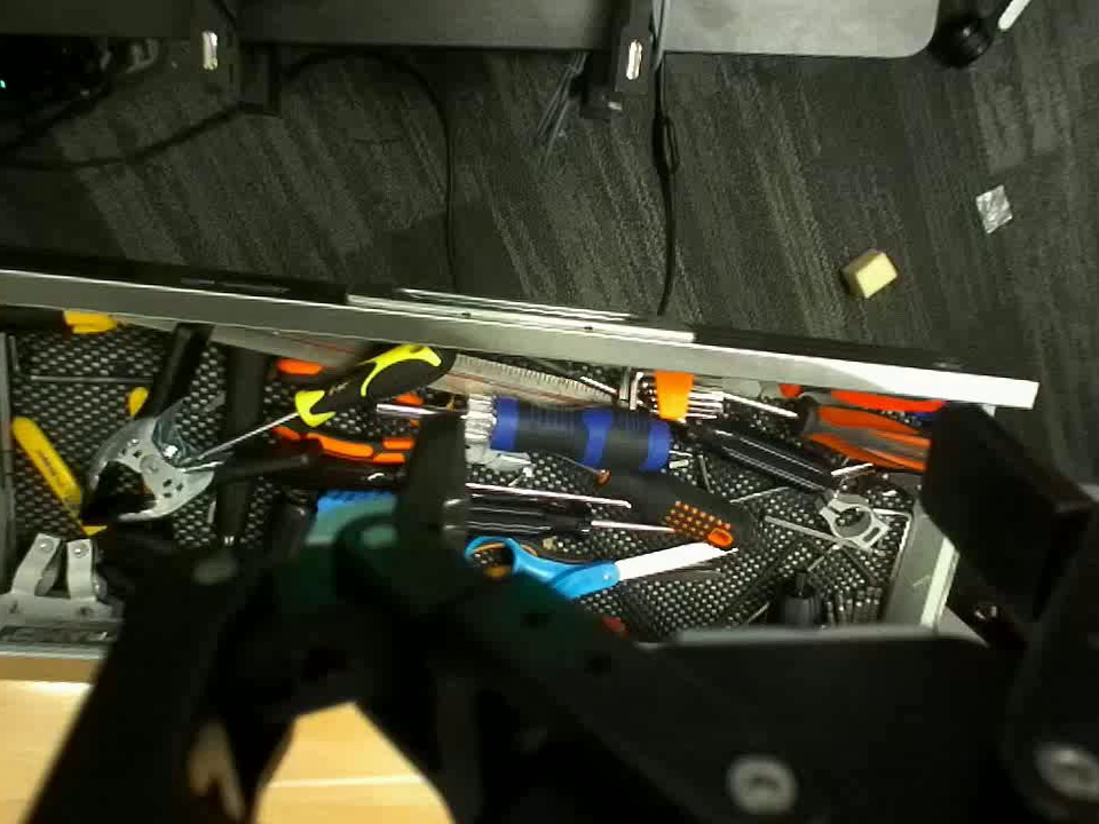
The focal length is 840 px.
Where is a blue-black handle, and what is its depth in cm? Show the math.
Location: (579, 436)
Endpoints: (493, 417), (670, 450)
Apparent size = √((670 - 493)² + (450 - 417)²) = 180 px
Physical size ≈ 11.8 cm
Distance from the camera = focal length × physical size / apparent size = 840 × 11.8 / 180 = 55.1 cm
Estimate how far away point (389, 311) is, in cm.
44.8
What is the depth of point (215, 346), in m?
0.494
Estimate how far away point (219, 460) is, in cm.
50.3
